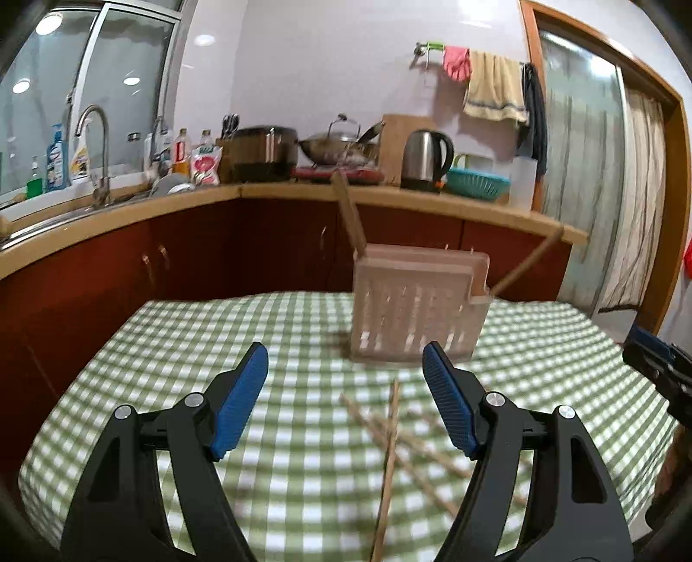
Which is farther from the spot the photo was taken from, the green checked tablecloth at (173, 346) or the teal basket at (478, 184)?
the teal basket
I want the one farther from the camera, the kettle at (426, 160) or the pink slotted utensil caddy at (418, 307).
the kettle
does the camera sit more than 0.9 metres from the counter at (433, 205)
no
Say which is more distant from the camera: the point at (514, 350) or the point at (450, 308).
the point at (514, 350)
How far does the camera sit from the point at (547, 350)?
0.36 metres
